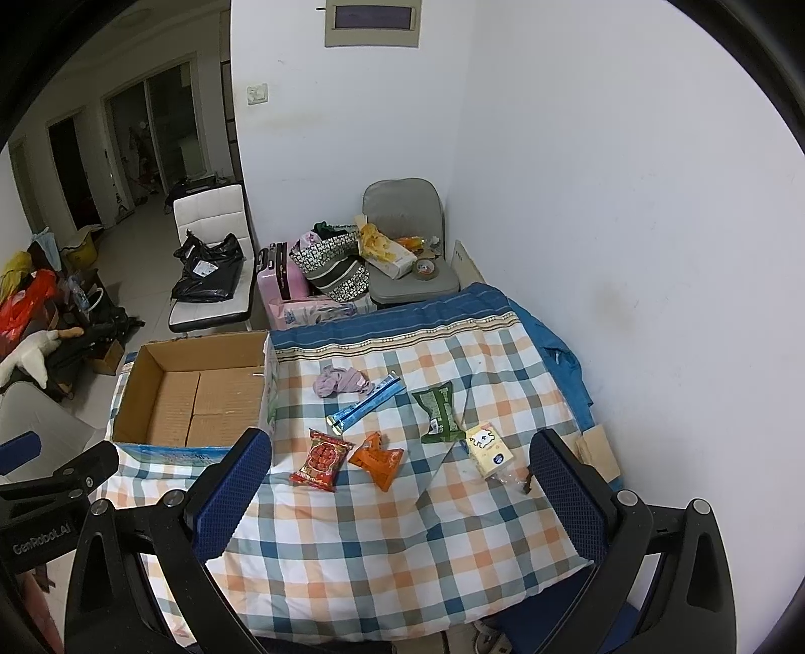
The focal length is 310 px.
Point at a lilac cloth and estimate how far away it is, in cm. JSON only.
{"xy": [333, 380], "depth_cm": 59.8}
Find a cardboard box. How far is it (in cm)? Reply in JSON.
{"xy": [194, 394], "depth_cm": 58.1}
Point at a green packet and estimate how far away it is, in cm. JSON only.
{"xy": [437, 398], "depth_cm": 58.0}
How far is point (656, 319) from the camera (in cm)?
42.1
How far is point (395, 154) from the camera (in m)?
1.233
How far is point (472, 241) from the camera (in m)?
1.234
